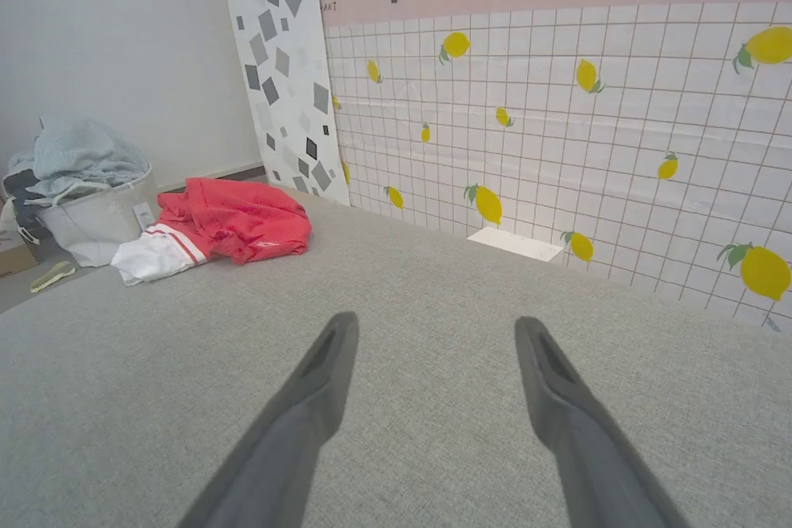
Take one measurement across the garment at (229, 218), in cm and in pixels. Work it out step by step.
Actual size ≈ 20.4 cm
Edges: (141, 235), (300, 206)
Size in the image = √((300 − 141)² + (235 − 206)²) = 162 px
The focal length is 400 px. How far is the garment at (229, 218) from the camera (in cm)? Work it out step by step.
Distance = focal length × actual size ÷ size in the image = 400 × 20.4 ÷ 162 = 50.4 cm
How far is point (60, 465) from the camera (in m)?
0.24
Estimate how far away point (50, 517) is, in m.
0.22
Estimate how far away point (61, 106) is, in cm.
139.2
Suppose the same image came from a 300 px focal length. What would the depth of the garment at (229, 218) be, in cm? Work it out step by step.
Distance = focal length × actual size ÷ size in the image = 300 × 20.4 ÷ 162 = 37.8 cm
